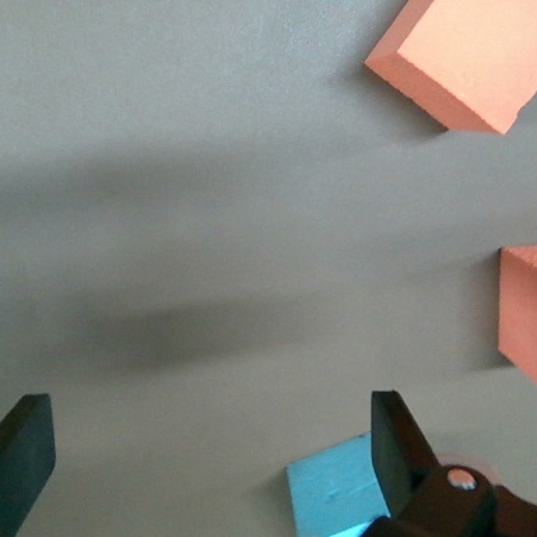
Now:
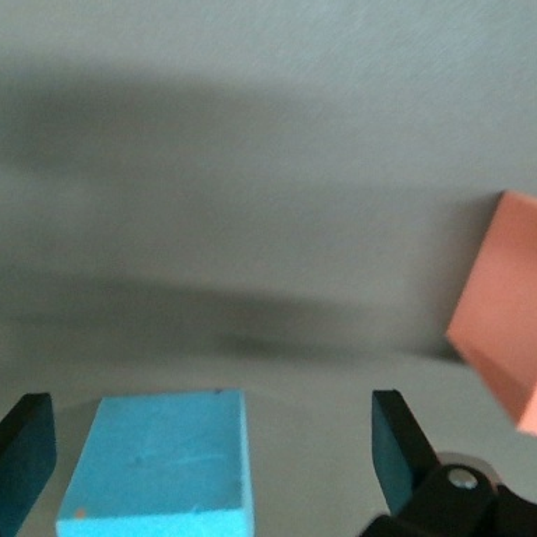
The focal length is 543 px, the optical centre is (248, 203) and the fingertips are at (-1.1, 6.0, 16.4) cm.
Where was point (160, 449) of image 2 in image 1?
[341, 486]
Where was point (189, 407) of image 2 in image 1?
[347, 452]
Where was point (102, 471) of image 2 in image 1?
[313, 510]
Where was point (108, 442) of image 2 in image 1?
[306, 491]
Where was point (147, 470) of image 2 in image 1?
[340, 501]
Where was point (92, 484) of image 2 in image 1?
[311, 519]
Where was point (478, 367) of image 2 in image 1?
[523, 367]
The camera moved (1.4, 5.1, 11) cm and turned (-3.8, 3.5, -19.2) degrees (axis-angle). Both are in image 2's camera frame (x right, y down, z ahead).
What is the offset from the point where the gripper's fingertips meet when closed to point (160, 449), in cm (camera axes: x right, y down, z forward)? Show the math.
In image 1: (341, 486)
Lens distortion: small
Without the rotation = (341, 486) rotated by (3.8, -3.5, 19.2) degrees = (217, 450)
Disparity in x = 217 - 160 = 57 px
Pixels from centre = 217 - 248 = -31 px
Depth = (focal length * move right - pixels from centre * move ahead) / disparity = (543 * 1.4 - (-31) * 11) / 57 = (760.2 - (-341)) / 57 = 1101.2 / 57 = 19.3 cm
Right of the camera = (x - centre x) * depth / focal length = (160 - 248) * 19.3 / 543 = -3.1 cm
Down from the camera = (y - centre y) * depth / focal length = (449 - 203) * 19.3 / 543 = 8.7 cm
From the fingertips = (right, down, depth) - fingertips = (-3.1, 8.7, 19.3) - (-1.1, 6.0, 16.4) = (-2.0, 2.7, 2.9) cm
Between the fingers? no
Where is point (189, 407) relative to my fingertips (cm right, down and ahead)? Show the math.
In image 1: (347, 452)
Lens distortion: small
Without the rotation = (347, 452) rotated by (3.8, -3.5, 19.2) degrees = (233, 422)
Disparity in x = 233 - 189 = 44 px
Pixels from centre = 233 - 248 = -15 px
Depth = (focal length * move right - pixels from centre * move ahead) / disparity = (543 * 1.4 - (-15) * 11) / 44 = (760.2 - (-165)) / 44 = 925.2 / 44 = 21.0 cm
Right of the camera = (x - centre x) * depth / focal length = (189 - 248) * 21.0 / 543 = -2.3 cm
Down from the camera = (y - centre y) * depth / focal length = (407 - 203) * 21.0 / 543 = 7.9 cm
From the fingertips = (right, down, depth) - fingertips = (-2.3, 7.9, 21.0) - (-1.1, 6.0, 16.4) = (-1.2, 1.9, 4.6) cm
Between the fingers? no
